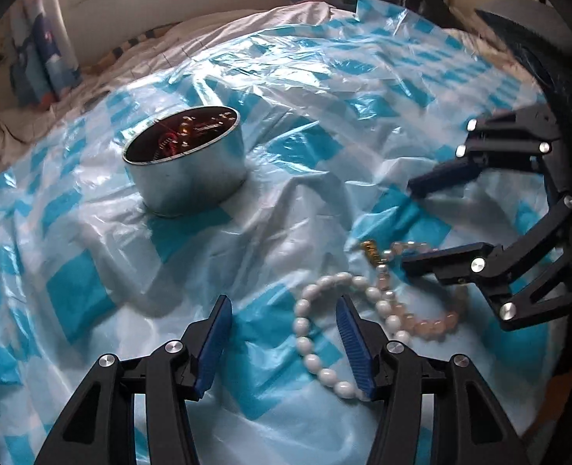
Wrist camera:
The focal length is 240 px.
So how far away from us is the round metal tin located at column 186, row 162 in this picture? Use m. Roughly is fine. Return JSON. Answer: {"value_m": 0.14}
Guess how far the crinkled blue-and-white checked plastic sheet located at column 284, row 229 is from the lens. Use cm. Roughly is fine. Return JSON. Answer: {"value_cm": 15}
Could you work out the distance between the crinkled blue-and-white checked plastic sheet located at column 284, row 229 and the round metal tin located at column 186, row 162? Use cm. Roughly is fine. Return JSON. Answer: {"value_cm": 8}
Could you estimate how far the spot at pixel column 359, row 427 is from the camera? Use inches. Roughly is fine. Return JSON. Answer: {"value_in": 3}
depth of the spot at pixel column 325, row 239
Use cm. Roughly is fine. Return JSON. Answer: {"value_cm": 14}
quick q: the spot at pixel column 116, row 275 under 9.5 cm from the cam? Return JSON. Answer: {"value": false}
